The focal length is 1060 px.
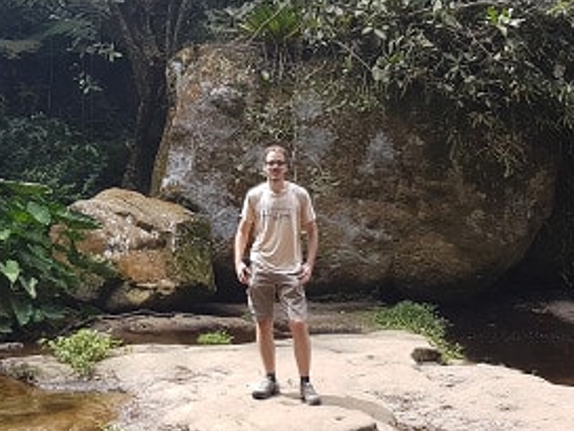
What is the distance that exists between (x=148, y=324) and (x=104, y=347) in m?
1.92

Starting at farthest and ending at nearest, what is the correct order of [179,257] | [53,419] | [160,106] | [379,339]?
[160,106], [179,257], [379,339], [53,419]

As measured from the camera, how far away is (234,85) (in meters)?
11.7

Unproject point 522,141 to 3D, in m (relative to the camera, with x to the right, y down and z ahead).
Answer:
(2.52, -0.79, 11.52)

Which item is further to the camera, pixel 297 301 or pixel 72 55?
pixel 72 55

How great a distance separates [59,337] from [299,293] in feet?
9.57

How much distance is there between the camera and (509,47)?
430 inches

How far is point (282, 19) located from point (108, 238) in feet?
10.4

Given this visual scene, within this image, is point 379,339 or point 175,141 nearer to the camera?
point 379,339

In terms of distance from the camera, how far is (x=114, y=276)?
33.7ft

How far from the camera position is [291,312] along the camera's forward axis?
6900 millimetres

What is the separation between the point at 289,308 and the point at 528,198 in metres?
5.48

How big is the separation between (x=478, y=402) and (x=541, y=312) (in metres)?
5.09

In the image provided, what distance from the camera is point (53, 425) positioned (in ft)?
20.8

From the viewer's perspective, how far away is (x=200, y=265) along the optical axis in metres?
10.7

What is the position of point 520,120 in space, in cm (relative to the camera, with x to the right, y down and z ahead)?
(251, -102, 1157)

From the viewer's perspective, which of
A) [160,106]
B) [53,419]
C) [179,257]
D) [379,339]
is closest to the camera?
[53,419]

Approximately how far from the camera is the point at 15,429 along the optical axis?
624cm

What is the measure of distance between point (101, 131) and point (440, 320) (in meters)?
7.07

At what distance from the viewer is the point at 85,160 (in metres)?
14.7

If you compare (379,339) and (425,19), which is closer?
(379,339)

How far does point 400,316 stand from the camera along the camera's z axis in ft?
34.1

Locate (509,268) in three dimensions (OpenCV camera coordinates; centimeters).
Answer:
(251, 59, 1208)
